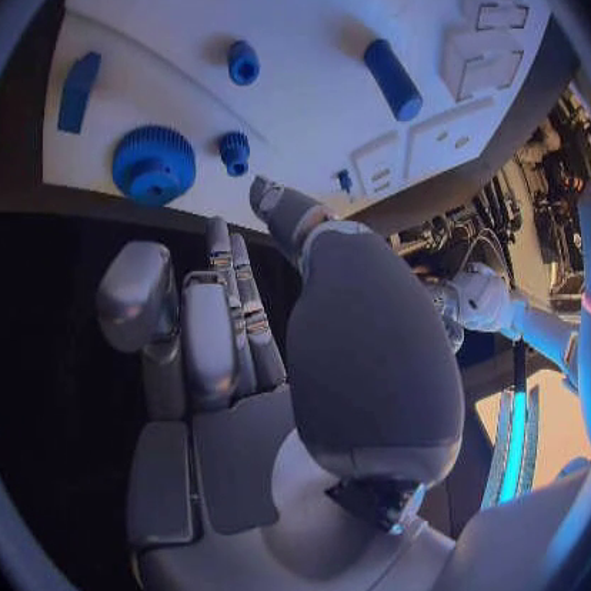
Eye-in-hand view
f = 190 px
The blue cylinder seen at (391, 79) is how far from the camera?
6.3 cm
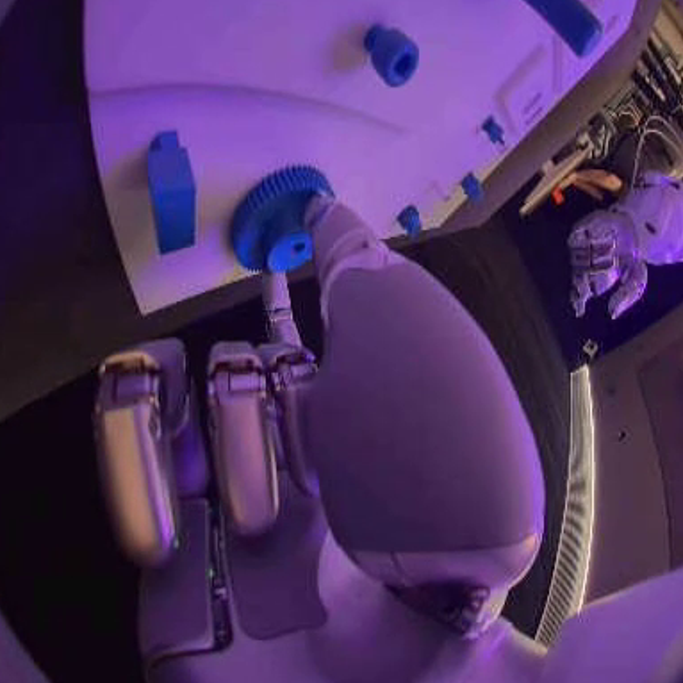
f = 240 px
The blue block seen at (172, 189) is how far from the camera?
4.9 cm
